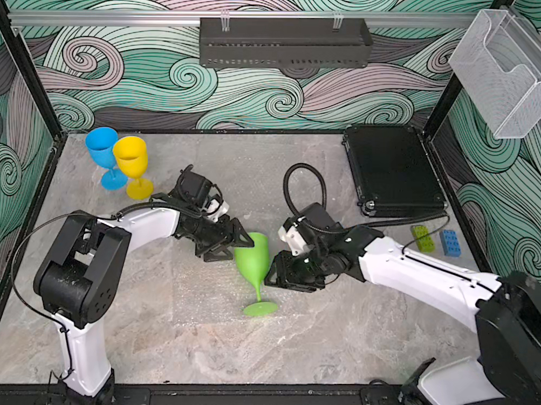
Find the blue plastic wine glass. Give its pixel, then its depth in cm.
(101, 141), 99.2 cm
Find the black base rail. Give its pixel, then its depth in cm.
(258, 400), 76.4 cm
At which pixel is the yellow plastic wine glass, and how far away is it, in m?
(130, 152), 1.020 m
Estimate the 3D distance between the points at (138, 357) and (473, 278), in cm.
64.6
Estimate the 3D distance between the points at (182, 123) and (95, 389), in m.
0.80
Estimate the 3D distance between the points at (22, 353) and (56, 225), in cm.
31.1
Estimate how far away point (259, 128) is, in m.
1.27
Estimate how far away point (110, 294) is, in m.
0.53
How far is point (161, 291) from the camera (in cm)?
90.7
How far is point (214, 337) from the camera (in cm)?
83.9
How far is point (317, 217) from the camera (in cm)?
68.8
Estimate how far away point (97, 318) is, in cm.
52.7
